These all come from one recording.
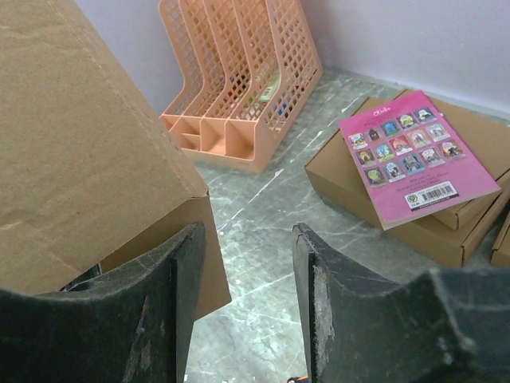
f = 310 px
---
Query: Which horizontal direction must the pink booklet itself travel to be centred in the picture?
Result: left
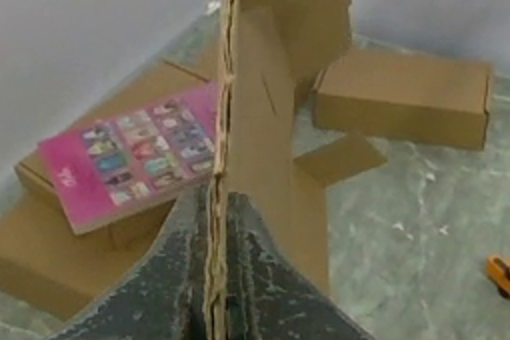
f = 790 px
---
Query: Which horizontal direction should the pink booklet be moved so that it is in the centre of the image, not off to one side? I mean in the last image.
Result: right
